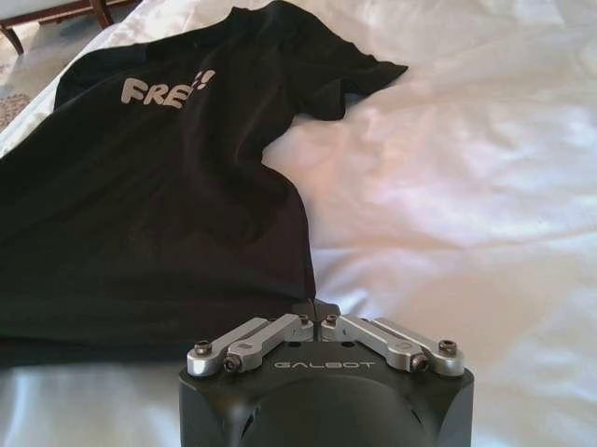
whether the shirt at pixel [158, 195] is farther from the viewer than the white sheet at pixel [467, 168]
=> Yes
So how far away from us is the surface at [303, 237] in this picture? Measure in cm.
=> 34.2 cm
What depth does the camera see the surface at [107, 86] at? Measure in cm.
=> 60.1 cm
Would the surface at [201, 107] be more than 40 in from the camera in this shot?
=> No
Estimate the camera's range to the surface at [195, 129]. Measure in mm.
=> 469 mm
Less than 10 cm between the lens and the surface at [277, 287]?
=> No
